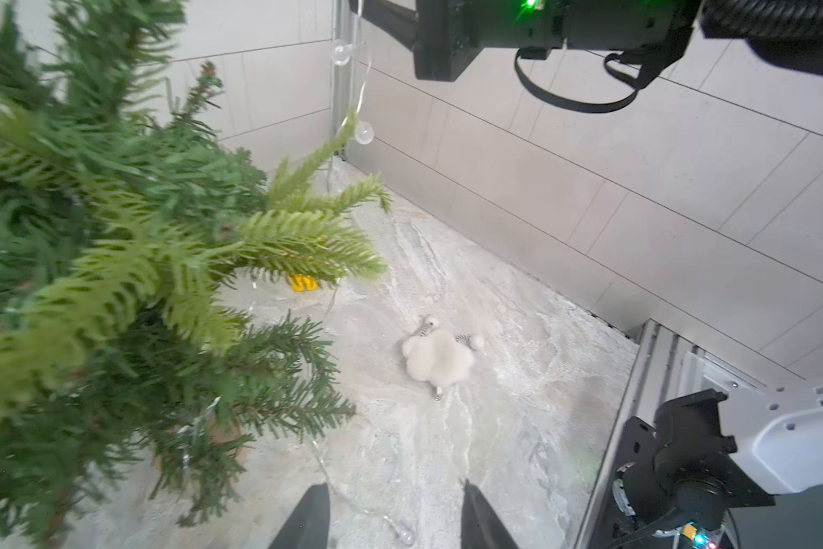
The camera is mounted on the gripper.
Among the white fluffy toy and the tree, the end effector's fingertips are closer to the tree.
